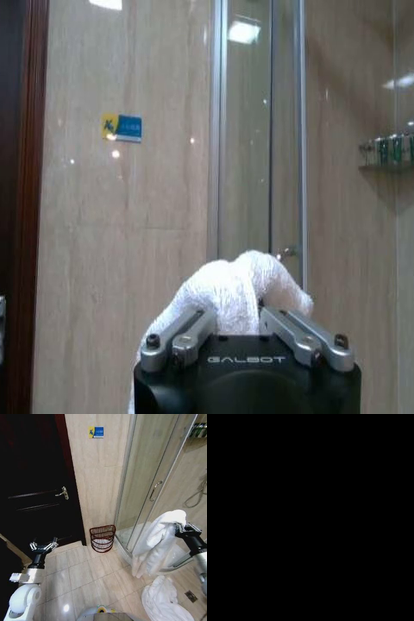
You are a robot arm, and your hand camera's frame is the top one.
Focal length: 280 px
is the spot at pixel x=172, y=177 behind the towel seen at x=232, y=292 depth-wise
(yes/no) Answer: Yes.
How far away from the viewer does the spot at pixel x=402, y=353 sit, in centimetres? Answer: Roughly 102.8cm.
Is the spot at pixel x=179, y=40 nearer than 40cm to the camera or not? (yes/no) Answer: No.
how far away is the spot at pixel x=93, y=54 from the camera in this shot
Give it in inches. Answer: Roughly 34.5in.
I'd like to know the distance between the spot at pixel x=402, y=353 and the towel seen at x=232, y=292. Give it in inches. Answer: Roughly 47.0in.
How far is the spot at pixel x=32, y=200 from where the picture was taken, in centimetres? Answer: Roughly 80.3cm.
